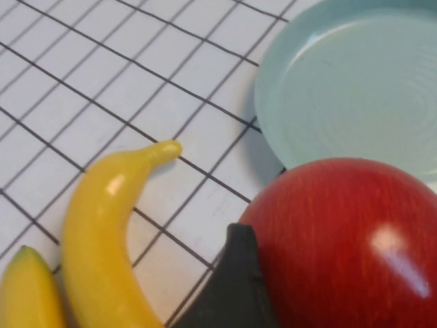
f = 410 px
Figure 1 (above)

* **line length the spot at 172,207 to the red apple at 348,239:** 7.1 inches
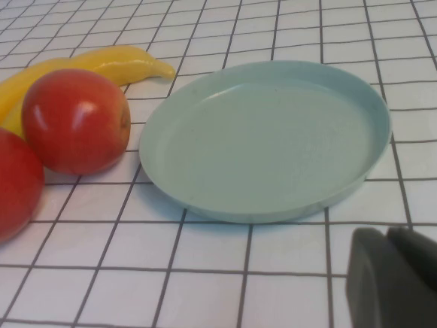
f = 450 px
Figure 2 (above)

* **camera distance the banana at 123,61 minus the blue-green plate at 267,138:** 3.2 inches
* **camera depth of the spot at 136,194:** 13.8 inches
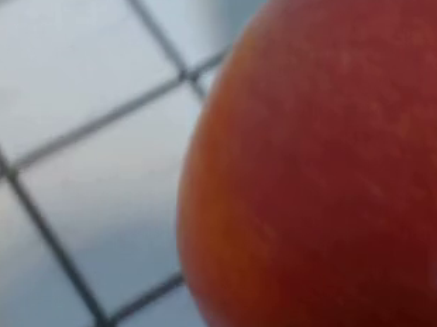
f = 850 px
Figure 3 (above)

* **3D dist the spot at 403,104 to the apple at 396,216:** 0.5 inches
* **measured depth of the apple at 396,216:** 3.5 inches
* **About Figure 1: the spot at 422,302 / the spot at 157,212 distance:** 7.6 inches
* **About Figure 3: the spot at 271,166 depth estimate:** 3.8 inches
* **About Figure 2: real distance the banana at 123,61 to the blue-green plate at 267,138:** 6.9 inches
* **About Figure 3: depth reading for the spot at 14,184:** 6.9 inches
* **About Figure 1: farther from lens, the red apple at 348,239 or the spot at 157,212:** The spot at 157,212
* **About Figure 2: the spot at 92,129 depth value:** 12.9 inches
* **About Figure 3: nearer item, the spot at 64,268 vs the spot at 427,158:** The spot at 427,158
